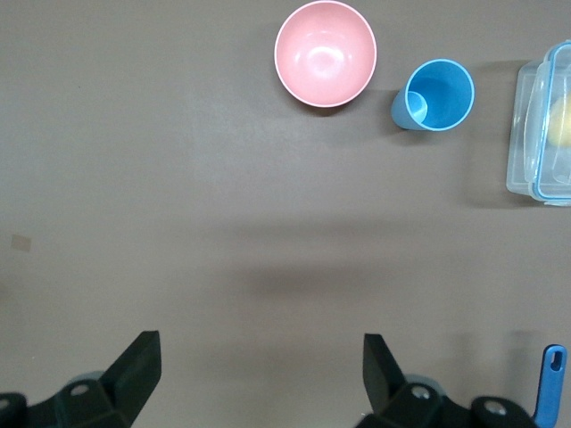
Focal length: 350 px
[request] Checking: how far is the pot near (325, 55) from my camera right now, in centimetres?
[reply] Depth: 49 cm.
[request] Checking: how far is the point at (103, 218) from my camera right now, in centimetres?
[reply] Depth: 53 cm.
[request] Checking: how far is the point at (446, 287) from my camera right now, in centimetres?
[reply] Depth: 55 cm.
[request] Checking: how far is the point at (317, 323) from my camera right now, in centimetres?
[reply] Depth: 55 cm.
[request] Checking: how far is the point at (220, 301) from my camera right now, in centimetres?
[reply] Depth: 55 cm.
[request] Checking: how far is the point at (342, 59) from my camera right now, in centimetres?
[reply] Depth: 48 cm.
